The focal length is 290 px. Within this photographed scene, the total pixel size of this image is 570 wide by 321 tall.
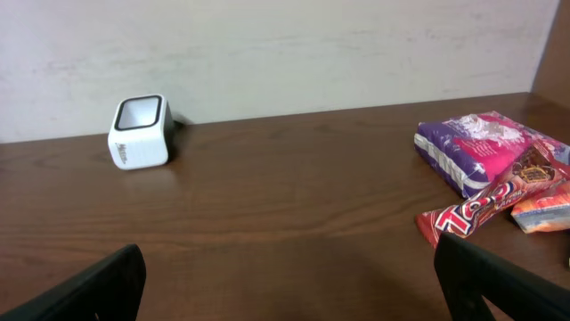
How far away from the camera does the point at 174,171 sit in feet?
1.530

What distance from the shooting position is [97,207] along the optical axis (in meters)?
0.405

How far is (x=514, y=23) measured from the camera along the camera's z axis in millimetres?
539

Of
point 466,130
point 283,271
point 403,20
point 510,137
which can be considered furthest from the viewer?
point 403,20

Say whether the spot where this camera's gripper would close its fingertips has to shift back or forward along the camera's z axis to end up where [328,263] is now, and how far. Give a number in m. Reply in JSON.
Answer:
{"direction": "forward", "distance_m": 0.198}

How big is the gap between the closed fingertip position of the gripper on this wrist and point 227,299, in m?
0.205

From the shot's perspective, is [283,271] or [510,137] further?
[510,137]

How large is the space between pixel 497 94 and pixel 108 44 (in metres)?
0.792

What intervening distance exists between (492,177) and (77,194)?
0.558 m

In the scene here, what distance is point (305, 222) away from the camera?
0.344m

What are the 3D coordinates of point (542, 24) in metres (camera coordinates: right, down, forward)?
(0.492, -0.254, 0.542)

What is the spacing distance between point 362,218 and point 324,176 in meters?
0.097

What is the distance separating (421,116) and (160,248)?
1.669 ft

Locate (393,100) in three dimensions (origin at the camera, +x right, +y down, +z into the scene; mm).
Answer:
(234, -124, 608)

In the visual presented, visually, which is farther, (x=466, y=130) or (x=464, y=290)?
(x=466, y=130)

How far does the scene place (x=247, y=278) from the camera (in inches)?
11.24

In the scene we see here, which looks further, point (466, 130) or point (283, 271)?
point (466, 130)

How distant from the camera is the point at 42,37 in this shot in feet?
1.692

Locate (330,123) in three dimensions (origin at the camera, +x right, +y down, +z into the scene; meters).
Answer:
(0.096, -0.070, 0.570)

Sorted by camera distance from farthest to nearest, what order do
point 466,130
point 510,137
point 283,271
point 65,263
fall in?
point 466,130
point 510,137
point 65,263
point 283,271

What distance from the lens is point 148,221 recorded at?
370 millimetres

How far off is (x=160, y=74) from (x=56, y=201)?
0.925 ft

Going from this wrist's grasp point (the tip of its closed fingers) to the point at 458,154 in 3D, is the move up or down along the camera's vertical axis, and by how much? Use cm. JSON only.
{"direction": "up", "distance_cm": 4.0}

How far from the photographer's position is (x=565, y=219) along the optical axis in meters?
0.273

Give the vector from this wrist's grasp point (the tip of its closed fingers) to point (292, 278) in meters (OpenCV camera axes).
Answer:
(0.010, 0.081, 0.186)

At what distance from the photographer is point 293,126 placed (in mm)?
573

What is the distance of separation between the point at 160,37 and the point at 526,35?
69.3 centimetres
